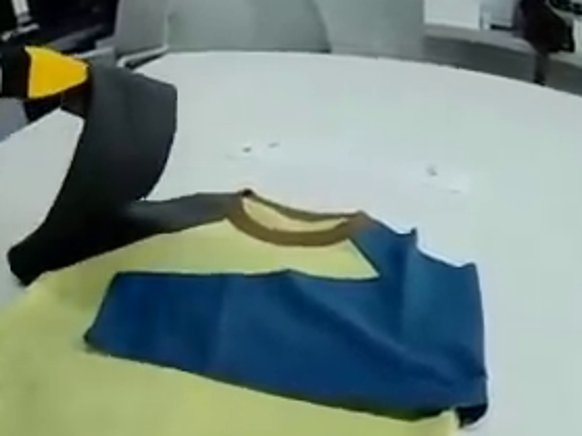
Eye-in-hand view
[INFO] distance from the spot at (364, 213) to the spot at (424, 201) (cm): 8.0
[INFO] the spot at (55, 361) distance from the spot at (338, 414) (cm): 19.7
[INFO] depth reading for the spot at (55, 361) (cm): 26.4
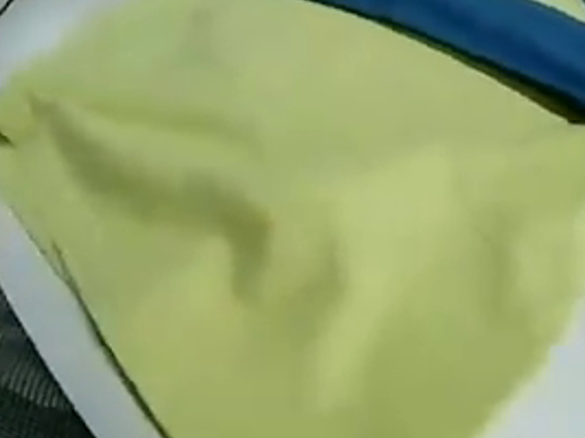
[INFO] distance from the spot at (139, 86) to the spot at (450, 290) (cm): 19.3
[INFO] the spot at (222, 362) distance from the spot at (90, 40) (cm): 25.3
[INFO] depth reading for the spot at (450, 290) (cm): 15.4
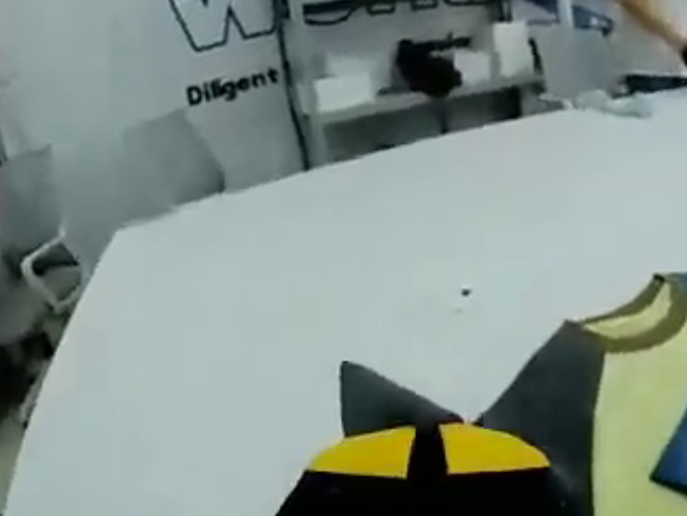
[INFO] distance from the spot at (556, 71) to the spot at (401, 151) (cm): 157.1
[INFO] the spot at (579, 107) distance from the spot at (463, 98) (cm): 159.0
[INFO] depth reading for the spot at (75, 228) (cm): 214.8
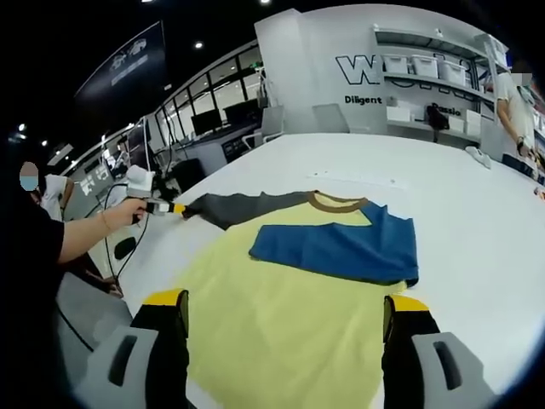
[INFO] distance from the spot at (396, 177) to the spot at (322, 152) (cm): 34.6
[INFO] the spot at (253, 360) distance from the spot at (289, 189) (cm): 40.5
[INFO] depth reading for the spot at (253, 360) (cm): 15.9
